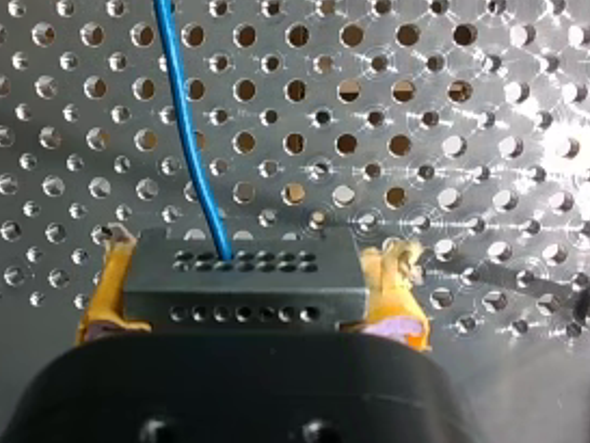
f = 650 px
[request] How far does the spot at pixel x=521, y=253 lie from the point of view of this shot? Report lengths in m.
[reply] 0.266m.
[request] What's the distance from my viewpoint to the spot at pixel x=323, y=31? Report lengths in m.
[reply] 0.247m.
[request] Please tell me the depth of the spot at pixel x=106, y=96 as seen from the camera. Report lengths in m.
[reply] 0.258m.
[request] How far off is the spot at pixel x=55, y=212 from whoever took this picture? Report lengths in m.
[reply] 0.269m.
